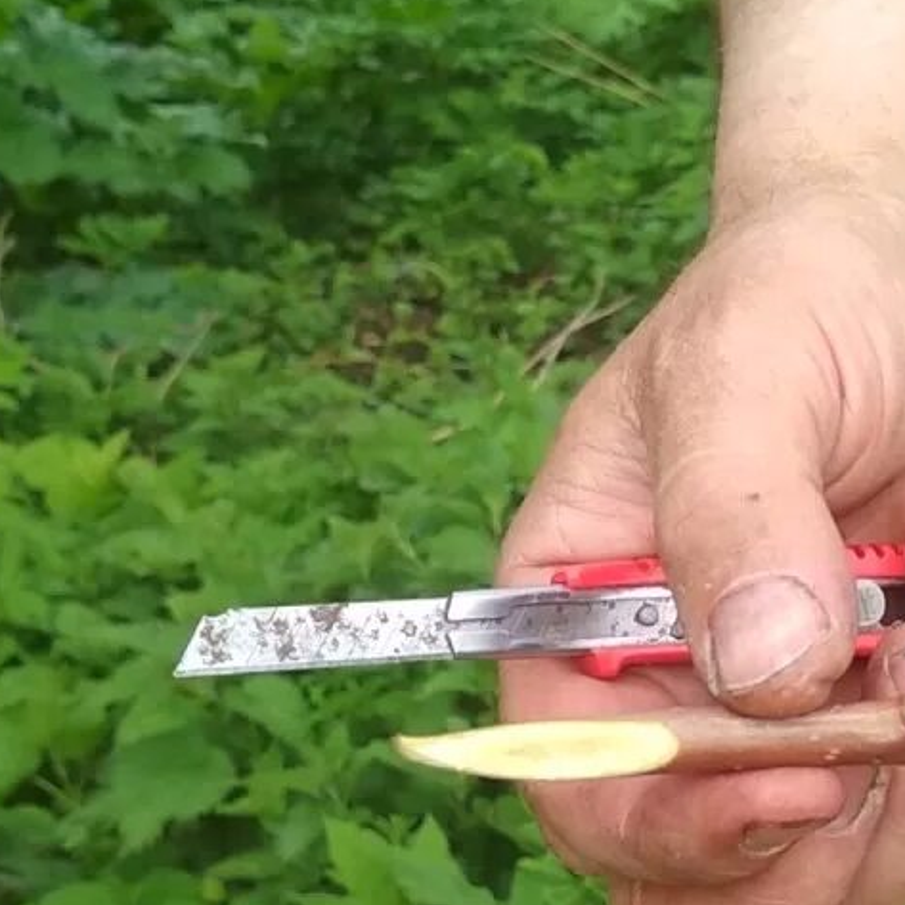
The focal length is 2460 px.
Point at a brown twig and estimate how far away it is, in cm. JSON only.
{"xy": [819, 741], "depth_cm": 35.0}
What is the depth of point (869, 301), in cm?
41.9
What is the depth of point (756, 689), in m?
0.351
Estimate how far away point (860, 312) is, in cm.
41.5
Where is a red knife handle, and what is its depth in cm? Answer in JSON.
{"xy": [886, 563], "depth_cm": 41.5}
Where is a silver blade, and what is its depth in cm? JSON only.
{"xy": [318, 638], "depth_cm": 40.3}
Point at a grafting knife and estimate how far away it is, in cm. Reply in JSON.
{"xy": [643, 618], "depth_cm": 40.3}
